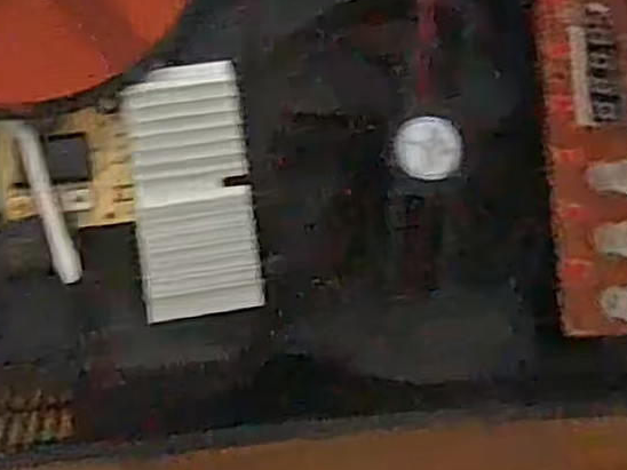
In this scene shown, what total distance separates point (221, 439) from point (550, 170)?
6.78 inches

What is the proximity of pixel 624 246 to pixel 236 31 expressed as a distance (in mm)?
177

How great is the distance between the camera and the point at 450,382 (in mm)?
375

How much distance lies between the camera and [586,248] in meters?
0.352

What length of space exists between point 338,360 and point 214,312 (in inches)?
2.25

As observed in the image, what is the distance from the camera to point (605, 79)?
0.350 meters

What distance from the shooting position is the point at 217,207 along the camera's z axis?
345 millimetres

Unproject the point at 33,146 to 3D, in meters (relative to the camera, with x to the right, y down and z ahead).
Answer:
(-0.107, -0.033, 0.318)

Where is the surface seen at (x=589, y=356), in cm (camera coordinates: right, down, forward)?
(11.3, 4.8, 37.1)

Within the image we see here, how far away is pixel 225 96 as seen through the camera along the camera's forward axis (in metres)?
0.342

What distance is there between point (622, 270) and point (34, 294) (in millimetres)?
232

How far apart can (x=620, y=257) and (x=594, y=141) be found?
4.7cm

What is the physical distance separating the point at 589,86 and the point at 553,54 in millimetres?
19

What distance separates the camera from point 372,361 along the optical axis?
1.215ft

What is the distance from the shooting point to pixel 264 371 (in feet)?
1.185

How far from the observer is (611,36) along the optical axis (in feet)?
1.143

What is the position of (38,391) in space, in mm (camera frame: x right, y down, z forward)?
(-109, 61, 339)

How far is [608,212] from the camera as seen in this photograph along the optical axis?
34.9 centimetres
